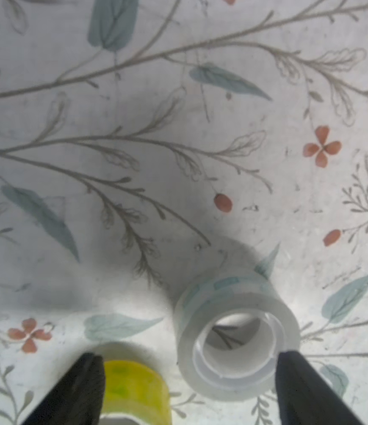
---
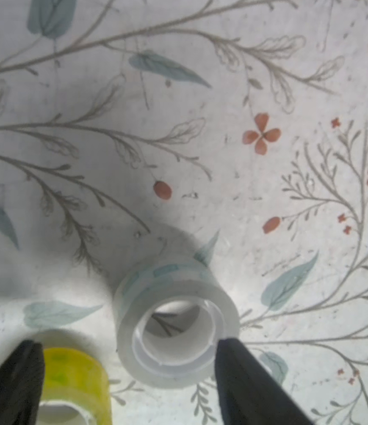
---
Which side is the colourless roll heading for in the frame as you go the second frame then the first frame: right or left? right
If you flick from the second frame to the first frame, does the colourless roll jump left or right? right
